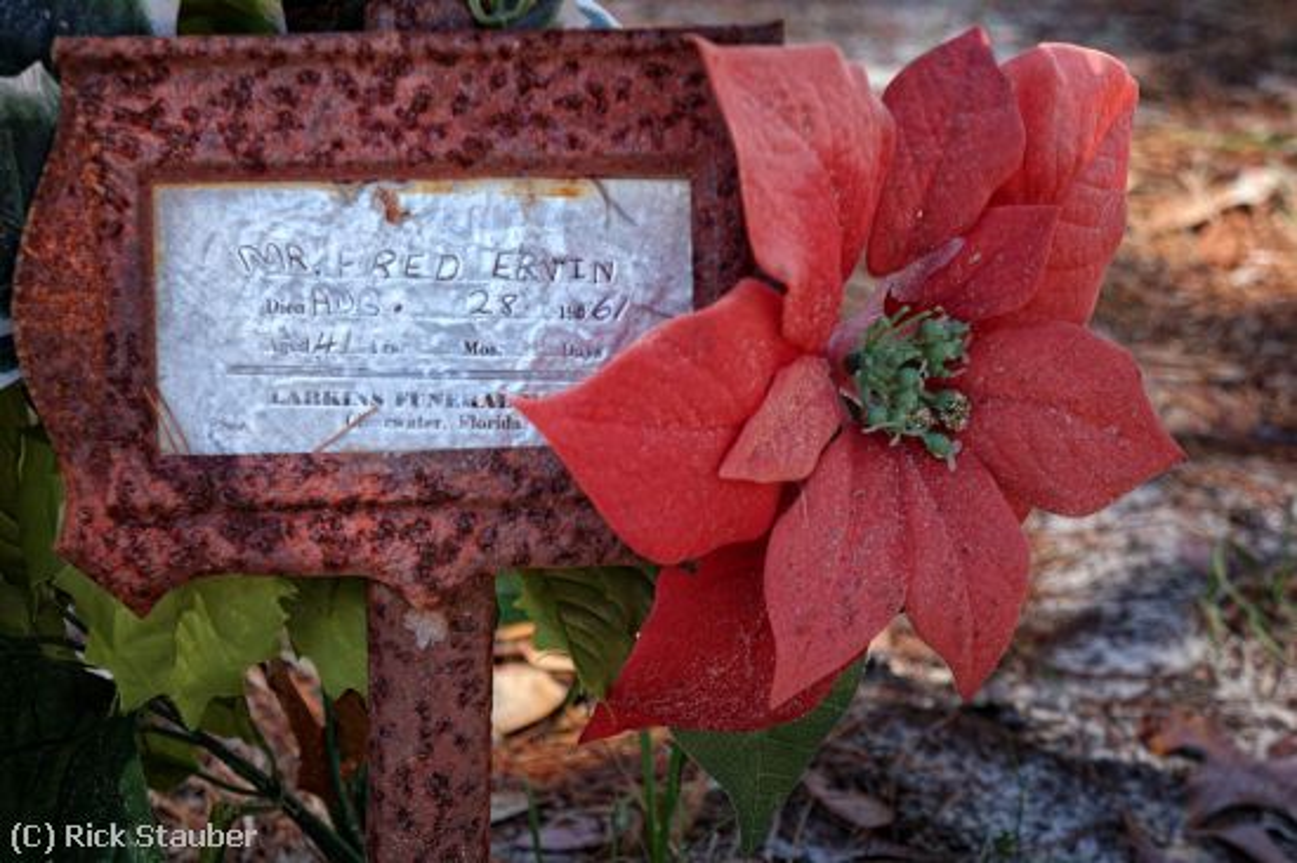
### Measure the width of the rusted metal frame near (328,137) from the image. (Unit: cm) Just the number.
18.3

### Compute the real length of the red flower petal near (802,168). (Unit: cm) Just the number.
6.5

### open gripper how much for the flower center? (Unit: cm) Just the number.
2.5

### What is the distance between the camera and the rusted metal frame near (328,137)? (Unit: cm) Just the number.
58.2

